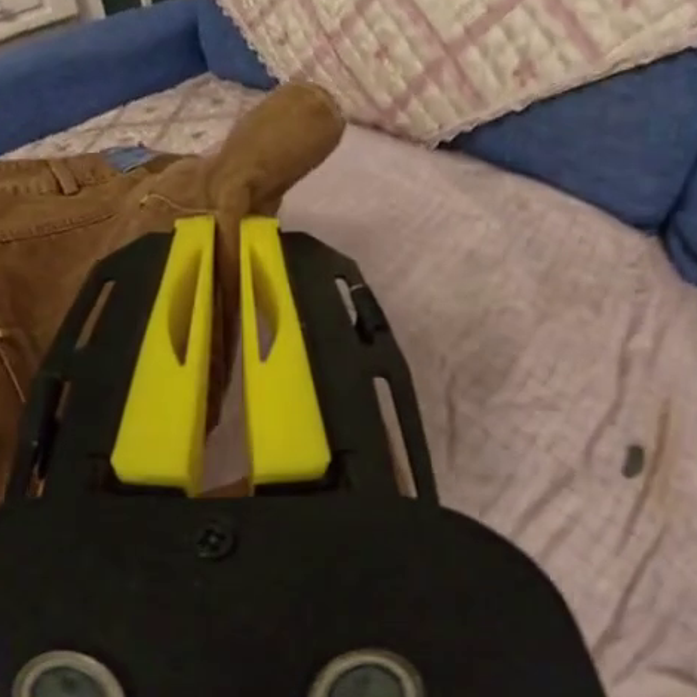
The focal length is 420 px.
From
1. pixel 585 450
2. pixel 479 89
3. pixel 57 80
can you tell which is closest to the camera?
pixel 585 450

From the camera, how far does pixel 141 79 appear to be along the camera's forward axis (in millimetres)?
1248

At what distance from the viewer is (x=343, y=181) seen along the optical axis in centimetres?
88.4

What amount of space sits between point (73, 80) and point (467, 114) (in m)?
1.367

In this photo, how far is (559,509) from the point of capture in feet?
1.689

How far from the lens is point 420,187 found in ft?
2.838

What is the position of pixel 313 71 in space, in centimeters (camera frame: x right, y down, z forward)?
(-6.8, -74.8, 97.9)

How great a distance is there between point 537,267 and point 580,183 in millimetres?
237

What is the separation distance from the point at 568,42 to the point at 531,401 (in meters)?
0.621

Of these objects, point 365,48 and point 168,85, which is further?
point 168,85

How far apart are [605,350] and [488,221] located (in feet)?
1.101

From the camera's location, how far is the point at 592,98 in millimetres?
640

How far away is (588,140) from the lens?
70.3cm

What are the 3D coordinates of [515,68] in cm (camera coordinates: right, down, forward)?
(36.1, -50.9, 67.9)

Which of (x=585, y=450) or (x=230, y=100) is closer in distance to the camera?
(x=585, y=450)

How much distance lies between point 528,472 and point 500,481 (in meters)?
0.042

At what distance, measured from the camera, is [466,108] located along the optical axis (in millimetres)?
798

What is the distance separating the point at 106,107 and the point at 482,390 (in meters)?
1.585

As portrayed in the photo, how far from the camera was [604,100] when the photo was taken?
0.629 m

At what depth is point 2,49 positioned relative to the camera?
3.563 ft

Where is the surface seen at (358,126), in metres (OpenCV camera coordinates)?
(0.045, -0.578, 1.014)

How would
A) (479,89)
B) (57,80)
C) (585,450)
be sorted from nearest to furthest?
1. (585,450)
2. (479,89)
3. (57,80)

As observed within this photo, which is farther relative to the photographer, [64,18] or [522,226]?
[64,18]
